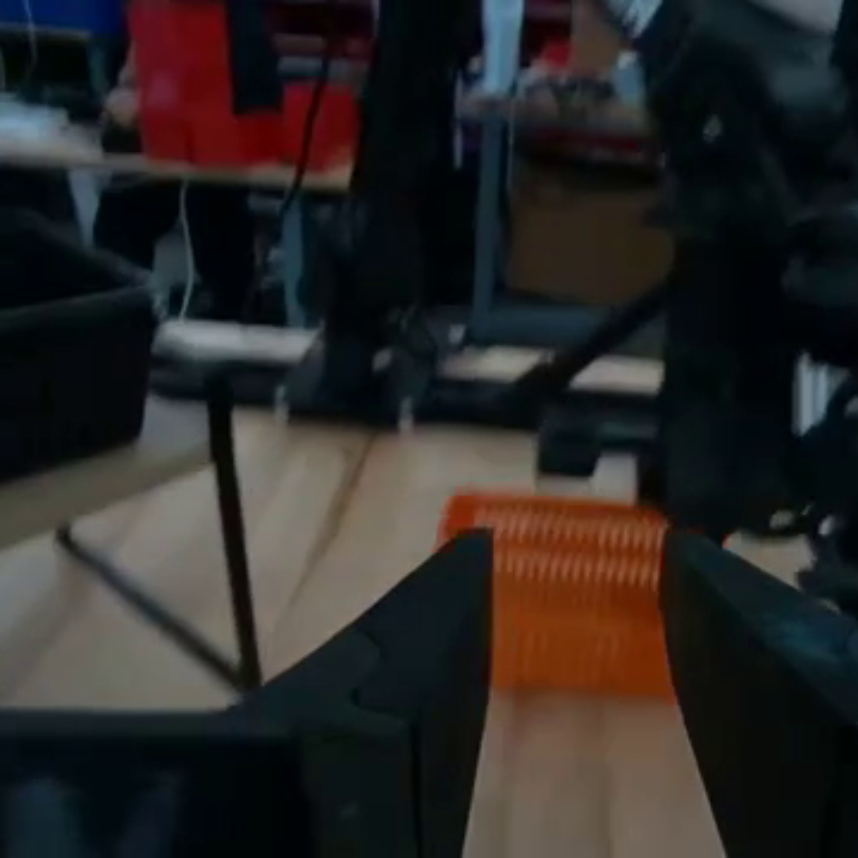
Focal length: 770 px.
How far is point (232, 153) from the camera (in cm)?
206.2
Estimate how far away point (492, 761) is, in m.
0.350
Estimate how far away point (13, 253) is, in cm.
36.5
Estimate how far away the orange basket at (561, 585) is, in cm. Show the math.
True span: about 10.2 cm
Opposite edges: (551, 691), (564, 496)
Apparent span = sqrt((564 - 551)^2 + (691 - 496)^2) = 195 px
Depth = focal length * true span / apparent span = 770 * 10.2 / 195 = 40.3 cm
